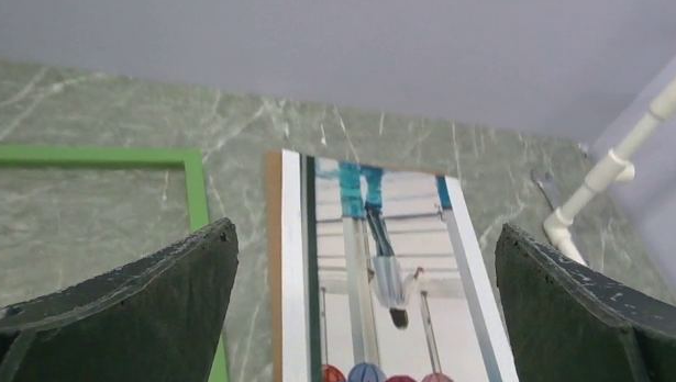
Operator: Does pixel (103, 135) sit beyond the 40 cm mark from the camera?
a) No
b) Yes
Robot: b
Operator: Which one's nearer, pixel (288, 112) or pixel (325, 249)?
a) pixel (288, 112)
b) pixel (325, 249)
Robot: b
Operator: which one closer to camera, pixel (21, 138) or pixel (587, 66)?
a) pixel (587, 66)
b) pixel (21, 138)
Robot: b
Operator: Pixel (0, 43) — depth?
a) 102.0 cm
b) 65.2 cm
c) 159.5 cm
Robot: b
Operator: Depth to pixel (11, 161), please.
a) 57.0 cm
b) 115.2 cm
Robot: a
